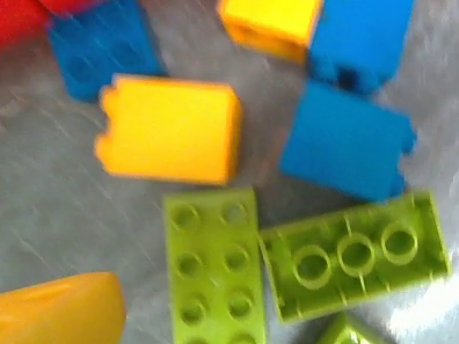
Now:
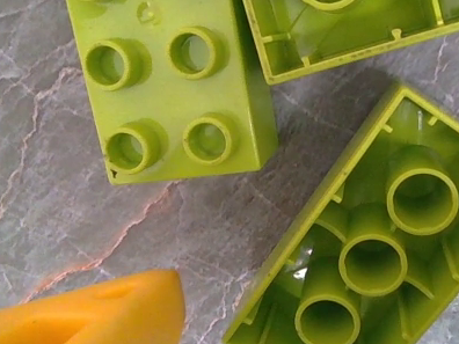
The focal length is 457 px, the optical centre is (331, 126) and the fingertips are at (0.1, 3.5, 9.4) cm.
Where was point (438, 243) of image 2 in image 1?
out of view
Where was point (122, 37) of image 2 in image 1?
[200, 297]
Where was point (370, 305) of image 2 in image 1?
out of view
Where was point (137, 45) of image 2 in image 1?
[208, 302]
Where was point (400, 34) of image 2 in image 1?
[345, 299]
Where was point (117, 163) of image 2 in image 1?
out of view
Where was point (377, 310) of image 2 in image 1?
out of view
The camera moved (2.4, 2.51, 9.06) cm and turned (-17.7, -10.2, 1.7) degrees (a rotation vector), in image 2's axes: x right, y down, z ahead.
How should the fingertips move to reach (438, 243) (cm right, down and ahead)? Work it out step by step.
Match in image 1: out of view, so can't triangulate
Estimated depth ≈ 9.6 cm
Right of the camera = (x − centre x) × depth / focal length = (438 − 331) × 9.6 / 457 = 2.2 cm
Down from the camera = (y − centre y) × depth / focal length = (243 − 126) × 9.6 / 457 = 2.5 cm
From the fingertips = (right, down, depth) − fingertips = (2.2, 2.5, 9.6) − (0.1, 3.5, 9.4) = (2.1, -1.0, 0.2) cm
Would closing now pinch that exact spot? maybe
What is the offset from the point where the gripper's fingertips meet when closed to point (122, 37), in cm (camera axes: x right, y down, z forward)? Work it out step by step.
Match in image 1: (200, 297)
Lens distortion: small
Corrected for the turn = (200, 297) rotated by (17.7, 10.2, -1.7) degrees = (293, 148)
Shift in x = 293 − 122 = 171 px
Pixels from centre = 293 − 331 = -38 px
Depth = (focal length × move right − pixels from centre × move ahead) / shift = (457 × 2.4 − (-38) × 9.06) / 171 = (1096.8 − (-344.28)) / 171 = 1441.08 / 171 = 8.4 cm
Right of the camera = (x − centre x) × depth / focal length = (122 − 331) × 8.4 / 457 = -3.8 cm
Down from the camera = (y − centre y) × depth / focal length = (37 − 126) × 8.4 / 457 = -1.6 cm
From the fingertips = (right, down, depth) − fingertips = (-3.8, -1.6, 8.4) − (0.1, 3.5, 9.4) = (-3.9, -5.1, -1.0) cm
Would closing now pinch that exact spot? no
